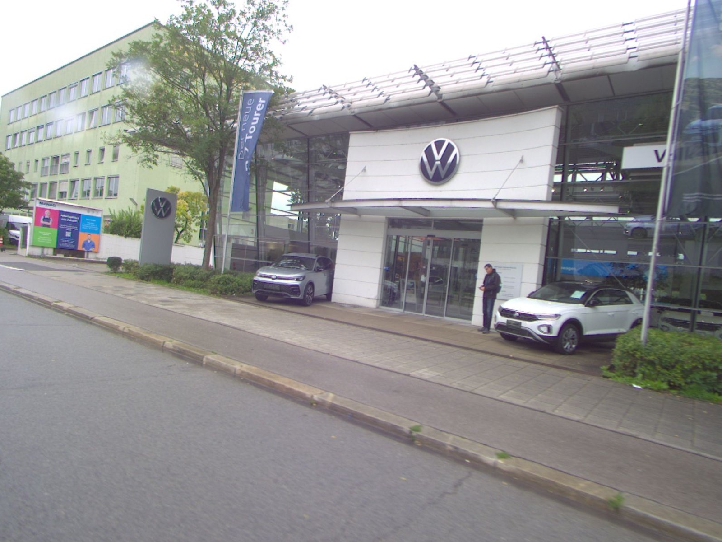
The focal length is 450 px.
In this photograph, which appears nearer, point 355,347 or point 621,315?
point 355,347

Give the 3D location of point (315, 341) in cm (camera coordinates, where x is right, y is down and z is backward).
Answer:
(-92, 135, -882)

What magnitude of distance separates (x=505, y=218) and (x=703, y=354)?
21.1 ft

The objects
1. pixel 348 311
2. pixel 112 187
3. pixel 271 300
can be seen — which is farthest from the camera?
pixel 112 187

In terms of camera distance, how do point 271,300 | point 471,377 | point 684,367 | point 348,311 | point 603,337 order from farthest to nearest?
point 271,300 > point 348,311 > point 603,337 > point 684,367 > point 471,377

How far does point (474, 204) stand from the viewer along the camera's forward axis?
465 inches

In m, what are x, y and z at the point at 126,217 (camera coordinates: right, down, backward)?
(-15.99, -3.53, -30.00)

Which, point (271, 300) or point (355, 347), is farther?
point (271, 300)

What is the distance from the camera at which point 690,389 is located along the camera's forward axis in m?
7.41

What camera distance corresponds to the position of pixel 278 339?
8.65m

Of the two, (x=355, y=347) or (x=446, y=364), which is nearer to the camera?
(x=446, y=364)

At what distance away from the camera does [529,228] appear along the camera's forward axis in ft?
41.0

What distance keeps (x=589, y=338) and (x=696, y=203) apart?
11.3 ft

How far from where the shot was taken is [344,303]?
16.0 m

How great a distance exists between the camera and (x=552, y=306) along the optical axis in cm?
994

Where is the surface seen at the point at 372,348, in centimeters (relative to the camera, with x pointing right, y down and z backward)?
(22, 144, -858)

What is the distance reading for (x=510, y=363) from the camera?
8.44 m

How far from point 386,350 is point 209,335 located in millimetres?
3377

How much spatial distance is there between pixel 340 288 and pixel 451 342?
6.75 m

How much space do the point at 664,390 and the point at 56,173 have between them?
5601cm

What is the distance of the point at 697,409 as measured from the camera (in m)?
6.59

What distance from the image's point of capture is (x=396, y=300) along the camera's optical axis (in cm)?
1701

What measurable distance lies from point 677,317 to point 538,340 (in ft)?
22.7
